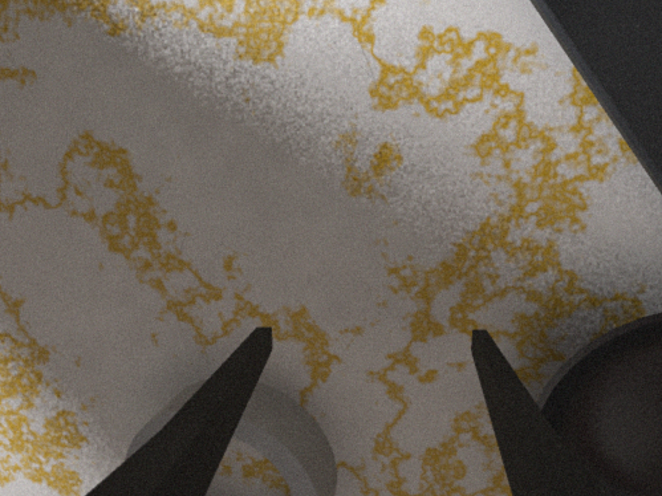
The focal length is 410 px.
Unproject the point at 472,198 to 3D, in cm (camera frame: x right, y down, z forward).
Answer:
(5.8, -2.0, 15.6)

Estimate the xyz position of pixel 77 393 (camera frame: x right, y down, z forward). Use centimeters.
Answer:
(-13.1, 7.7, 25.2)

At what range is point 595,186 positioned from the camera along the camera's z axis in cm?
14.1

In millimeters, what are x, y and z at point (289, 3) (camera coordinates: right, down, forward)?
(-13, -93, 158)

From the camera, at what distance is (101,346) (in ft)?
0.78

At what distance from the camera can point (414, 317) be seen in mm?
179

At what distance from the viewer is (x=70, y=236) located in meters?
0.22

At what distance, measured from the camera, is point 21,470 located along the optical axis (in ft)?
0.93

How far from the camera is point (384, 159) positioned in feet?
0.54

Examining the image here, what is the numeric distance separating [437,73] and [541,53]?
0.04 m

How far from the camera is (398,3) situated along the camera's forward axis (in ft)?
0.48

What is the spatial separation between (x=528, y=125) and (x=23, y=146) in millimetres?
225

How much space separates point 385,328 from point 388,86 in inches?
4.02

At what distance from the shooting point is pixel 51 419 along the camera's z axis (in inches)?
10.41

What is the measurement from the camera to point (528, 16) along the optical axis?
0.13 metres

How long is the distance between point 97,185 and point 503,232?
0.18 meters
